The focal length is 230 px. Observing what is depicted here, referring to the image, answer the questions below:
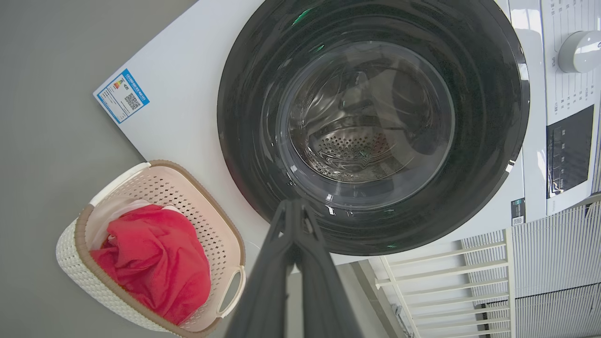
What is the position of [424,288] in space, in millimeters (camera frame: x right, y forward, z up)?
(762, 1376, -764)

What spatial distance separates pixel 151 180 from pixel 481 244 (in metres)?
1.497

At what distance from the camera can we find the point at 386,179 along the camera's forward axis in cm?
43.2

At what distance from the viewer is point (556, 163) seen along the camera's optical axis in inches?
13.40

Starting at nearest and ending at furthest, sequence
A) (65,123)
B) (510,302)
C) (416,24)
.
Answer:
1. (416,24)
2. (65,123)
3. (510,302)

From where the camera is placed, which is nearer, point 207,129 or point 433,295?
point 207,129

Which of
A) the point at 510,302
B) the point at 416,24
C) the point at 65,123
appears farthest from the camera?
the point at 510,302

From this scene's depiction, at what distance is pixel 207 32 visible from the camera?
1.085 ft

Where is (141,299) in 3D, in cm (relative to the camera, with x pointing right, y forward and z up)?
(-22.9, 32.3, -19.7)

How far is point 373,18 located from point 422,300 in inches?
66.41

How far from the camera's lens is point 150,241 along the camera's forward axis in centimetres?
32.8

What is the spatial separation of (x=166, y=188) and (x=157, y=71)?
0.695ft

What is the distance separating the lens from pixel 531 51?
279 millimetres

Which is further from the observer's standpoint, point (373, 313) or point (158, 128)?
point (373, 313)

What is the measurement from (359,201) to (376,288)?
1.179 m

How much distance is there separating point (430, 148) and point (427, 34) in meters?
0.172

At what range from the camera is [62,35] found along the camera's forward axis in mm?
413

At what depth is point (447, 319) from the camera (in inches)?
57.31

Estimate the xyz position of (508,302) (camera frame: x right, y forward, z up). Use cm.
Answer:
(120.8, 126.1, -80.1)

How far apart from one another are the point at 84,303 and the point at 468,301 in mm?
1816

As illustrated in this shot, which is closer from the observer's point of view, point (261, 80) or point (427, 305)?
point (261, 80)

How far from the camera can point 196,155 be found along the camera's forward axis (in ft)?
1.451

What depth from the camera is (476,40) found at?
0.900 feet
